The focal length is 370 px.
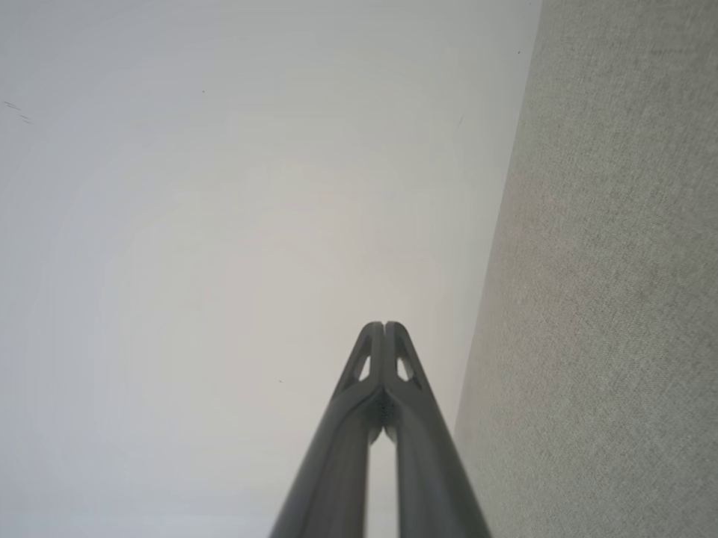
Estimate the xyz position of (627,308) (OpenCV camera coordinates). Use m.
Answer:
(0.130, 0.020, 0.169)

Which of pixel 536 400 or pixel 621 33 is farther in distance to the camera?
pixel 536 400

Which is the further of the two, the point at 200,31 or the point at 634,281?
the point at 200,31

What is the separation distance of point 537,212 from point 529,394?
0.457ft

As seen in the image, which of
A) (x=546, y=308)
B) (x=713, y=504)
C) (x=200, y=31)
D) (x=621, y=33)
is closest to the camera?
(x=713, y=504)

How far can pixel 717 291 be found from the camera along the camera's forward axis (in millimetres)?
123

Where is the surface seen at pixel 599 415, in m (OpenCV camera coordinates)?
(0.129, 0.079, 0.189)

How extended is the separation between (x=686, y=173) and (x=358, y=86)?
412 mm

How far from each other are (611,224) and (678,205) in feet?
0.136

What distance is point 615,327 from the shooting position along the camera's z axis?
0.582 feet

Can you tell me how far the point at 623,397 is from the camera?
171mm

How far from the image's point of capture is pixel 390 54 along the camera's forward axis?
463 millimetres

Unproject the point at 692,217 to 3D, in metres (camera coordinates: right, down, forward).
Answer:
(0.130, -0.020, 0.133)

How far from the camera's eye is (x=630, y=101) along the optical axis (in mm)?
169

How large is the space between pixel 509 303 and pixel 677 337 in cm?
18.1

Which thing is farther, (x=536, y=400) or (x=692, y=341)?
(x=536, y=400)

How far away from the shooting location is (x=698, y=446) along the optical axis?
130 mm

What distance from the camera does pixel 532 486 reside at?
26.5 cm

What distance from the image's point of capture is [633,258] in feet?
0.543

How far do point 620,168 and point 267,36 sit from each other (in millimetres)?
434

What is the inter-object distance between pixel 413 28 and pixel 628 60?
1.159 ft

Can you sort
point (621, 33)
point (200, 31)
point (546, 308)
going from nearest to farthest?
point (621, 33) < point (546, 308) < point (200, 31)

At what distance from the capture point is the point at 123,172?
1.658 feet
